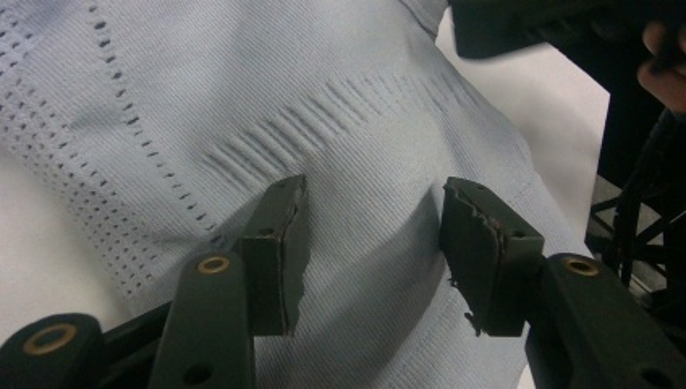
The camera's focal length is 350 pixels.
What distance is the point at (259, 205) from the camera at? roughly 83 mm
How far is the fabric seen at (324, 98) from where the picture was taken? roughly 101 mm
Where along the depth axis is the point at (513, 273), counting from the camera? roughly 73 mm
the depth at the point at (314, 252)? roughly 96 mm
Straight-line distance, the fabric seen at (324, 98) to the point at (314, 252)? roughly 44 mm
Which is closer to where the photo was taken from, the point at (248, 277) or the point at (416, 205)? the point at (248, 277)
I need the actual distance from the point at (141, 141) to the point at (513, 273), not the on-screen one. roughly 95 mm
